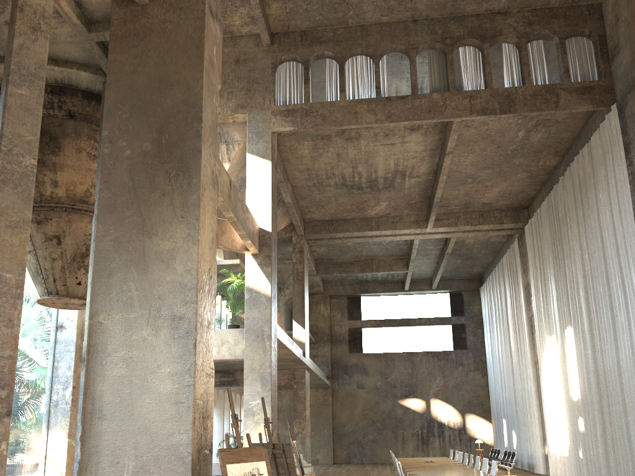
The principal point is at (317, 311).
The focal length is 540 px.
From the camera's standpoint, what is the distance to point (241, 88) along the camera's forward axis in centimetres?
1356

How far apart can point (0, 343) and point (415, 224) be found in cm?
1690

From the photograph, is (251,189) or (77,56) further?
(251,189)

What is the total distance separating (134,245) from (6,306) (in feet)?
4.21

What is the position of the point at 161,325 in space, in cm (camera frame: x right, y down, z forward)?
(-150, 13, 523)

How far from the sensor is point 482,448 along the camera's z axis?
1065 inches

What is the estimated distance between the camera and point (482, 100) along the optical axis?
1279cm

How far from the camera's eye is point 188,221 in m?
5.43

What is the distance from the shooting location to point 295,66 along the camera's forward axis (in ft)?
45.6

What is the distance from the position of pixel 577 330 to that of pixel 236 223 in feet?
32.6

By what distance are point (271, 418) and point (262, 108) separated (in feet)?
24.6

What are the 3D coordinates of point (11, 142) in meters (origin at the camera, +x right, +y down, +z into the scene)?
(-2.82, -1.56, 5.02)

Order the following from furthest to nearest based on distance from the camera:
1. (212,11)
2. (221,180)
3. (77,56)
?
(221,180)
(77,56)
(212,11)

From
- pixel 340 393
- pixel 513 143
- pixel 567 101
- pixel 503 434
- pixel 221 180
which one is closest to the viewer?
pixel 221 180

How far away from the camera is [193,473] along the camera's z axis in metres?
4.93

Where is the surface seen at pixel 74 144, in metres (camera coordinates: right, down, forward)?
(-3.42, -2.36, 7.66)

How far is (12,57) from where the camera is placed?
5.16 meters

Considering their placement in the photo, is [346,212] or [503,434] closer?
[346,212]

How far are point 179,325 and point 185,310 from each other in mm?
147

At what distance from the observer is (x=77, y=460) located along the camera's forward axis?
247 inches

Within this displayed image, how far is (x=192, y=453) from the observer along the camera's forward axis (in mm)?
4948

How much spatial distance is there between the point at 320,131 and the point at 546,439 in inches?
500

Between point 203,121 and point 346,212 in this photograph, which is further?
point 346,212
